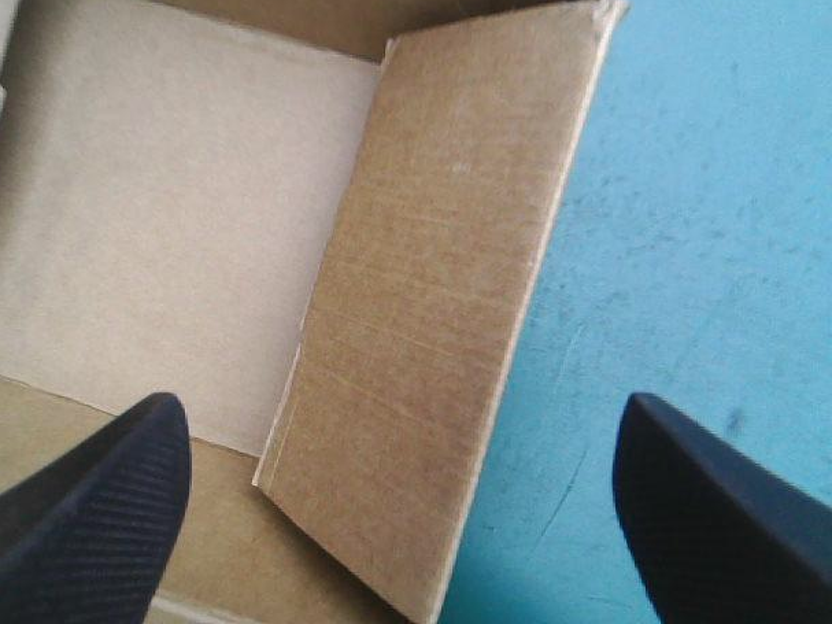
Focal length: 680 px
1. lateral offset of the box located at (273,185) from the gripper fingers (cm)? Tell me briefly.
5.4 cm to the left or so.
2. Robot self-check: advance 24 cm in gripper direction; still short of the box?
no
